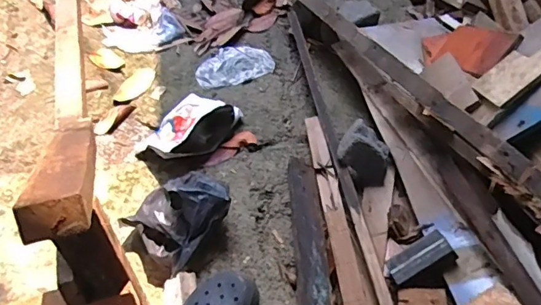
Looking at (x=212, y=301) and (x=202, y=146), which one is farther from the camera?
(x=202, y=146)

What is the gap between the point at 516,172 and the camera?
33.79 inches

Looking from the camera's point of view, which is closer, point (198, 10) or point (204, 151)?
point (204, 151)

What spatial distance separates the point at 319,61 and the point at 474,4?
0.468 meters

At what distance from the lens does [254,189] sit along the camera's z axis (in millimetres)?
1101

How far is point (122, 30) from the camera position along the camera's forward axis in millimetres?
1480

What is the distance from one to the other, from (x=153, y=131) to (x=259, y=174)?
0.320 metres

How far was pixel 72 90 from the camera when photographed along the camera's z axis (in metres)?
0.845

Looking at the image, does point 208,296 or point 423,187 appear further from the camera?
point 423,187

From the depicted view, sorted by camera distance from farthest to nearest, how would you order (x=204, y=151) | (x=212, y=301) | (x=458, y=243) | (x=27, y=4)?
1. (x=27, y=4)
2. (x=204, y=151)
3. (x=458, y=243)
4. (x=212, y=301)

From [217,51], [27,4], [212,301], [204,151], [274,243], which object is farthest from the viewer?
[27,4]

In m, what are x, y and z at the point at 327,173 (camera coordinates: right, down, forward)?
(0.125, 0.045, 1.067)

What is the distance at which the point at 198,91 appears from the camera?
1.300 meters

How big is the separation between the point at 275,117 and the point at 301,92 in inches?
4.01

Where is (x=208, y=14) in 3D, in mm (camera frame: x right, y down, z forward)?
(-193, -426, 1515)

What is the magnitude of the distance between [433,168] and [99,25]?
3.511 ft

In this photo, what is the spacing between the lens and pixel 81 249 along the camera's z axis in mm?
589

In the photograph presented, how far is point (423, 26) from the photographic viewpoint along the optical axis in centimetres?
136.8

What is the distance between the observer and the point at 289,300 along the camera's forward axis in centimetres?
93.1

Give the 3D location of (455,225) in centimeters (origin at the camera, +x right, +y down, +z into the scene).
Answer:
(36.0, 14.3, 95.5)

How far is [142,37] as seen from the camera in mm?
1443

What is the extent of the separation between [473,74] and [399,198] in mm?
319

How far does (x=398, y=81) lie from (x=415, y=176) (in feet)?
0.689
